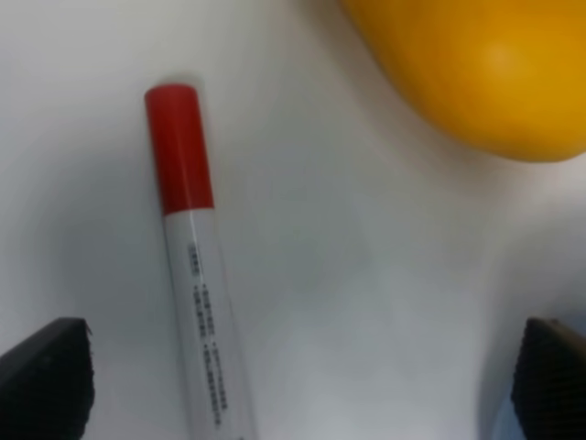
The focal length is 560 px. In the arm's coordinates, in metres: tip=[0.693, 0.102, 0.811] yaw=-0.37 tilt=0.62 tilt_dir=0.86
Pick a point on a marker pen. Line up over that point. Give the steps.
Marker pen: at (221, 416)
Going straight down, the gripper lands at: (252, 348)
Error right in the picture ~ -0.012 m
Error up in the picture ~ -0.017 m
Picture right, in the arm's axes = (cos(yaw), sin(yaw)) = (cos(-0.37), sin(-0.37)) = (0.932, -0.362)
Picture up, in the arm's axes = (-sin(yaw), cos(yaw)) = (0.362, 0.932)
Move = error right * picture right + error up * picture up = -0.012 * (0.932, -0.362) + (-0.017) * (0.362, 0.932) = (-0.017, -0.011) m
Goal = tip + move = (0.693, 0.102) + (-0.017, -0.011) = (0.676, 0.091) m
Length of the move = sqrt((-0.017)**2 + (-0.011)**2) = 0.02025 m
Already lined up (within 0.02 m)? 0.02025 >= 0.02, so no
